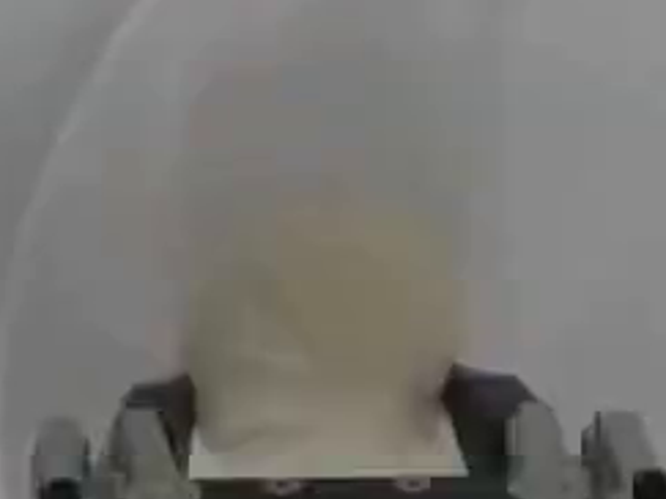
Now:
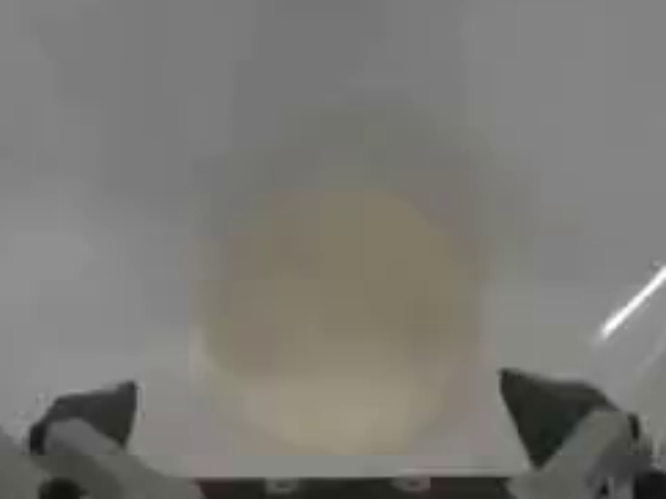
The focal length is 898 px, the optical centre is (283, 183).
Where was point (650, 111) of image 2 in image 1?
out of view
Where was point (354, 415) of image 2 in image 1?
out of view
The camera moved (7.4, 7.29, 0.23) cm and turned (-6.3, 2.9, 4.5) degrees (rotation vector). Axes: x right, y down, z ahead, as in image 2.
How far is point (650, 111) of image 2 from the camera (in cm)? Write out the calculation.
In image 1: out of view, so can't triangulate
Estimated depth ~ 29.2 cm
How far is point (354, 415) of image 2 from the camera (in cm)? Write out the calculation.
In image 1: out of view, so can't triangulate
Estimated depth ~ 27.4 cm
